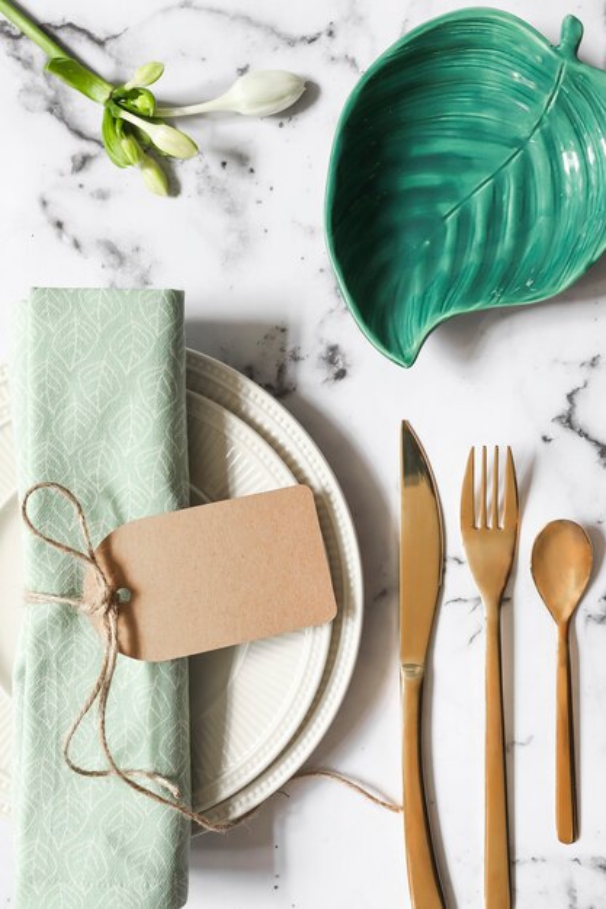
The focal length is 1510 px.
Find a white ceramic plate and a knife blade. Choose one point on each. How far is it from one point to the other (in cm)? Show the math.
White ceramic plate: pixel (336, 551), depth ≈ 66.1 cm
Knife blade: pixel (417, 551), depth ≈ 67.1 cm
Difference across the image ≈ 3.6 cm
Depth difference = 67.1 − 66.1 = 1.0 cm
Straight-line distance = √(difference across the image² + depth difference²) = √(3.6² + 1.0²) = 3.7 cm
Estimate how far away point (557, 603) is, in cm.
67.5
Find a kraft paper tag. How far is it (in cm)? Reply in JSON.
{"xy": [218, 574], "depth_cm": 64.1}
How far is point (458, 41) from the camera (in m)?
0.674
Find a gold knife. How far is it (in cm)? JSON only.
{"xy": [413, 655], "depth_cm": 67.1}
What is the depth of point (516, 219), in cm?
68.7
